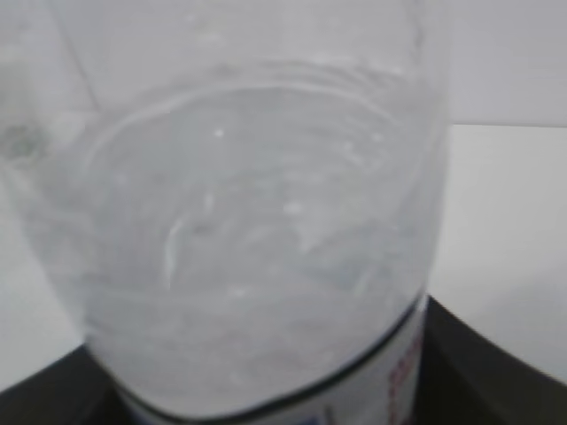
depth check: the spot at pixel (x=541, y=174) vs the spot at pixel (x=44, y=350), which is farther
Answer: The spot at pixel (x=541, y=174)
Tell me how far it is between the spot at pixel (x=44, y=350) and the spot at pixel (x=441, y=268). Use mm.
Answer: 212mm
How far does the camera sit from the spot at pixel (x=19, y=351), in mm?
Answer: 231mm
Measure how far the spot at pixel (x=458, y=42) and the spot at pixel (x=510, y=221) are from each other. Use mm.
Answer: 146mm
How far are the spot at pixel (x=19, y=351) and the spot at pixel (x=541, y=174) from each other, in mm?
Answer: 322mm
Which is nearer in depth, the spot at pixel (x=447, y=356) or the spot at pixel (x=510, y=221)?
Answer: The spot at pixel (x=447, y=356)
What's the range from the camera to the spot at pixel (x=458, y=42), in mm?
Answer: 321mm
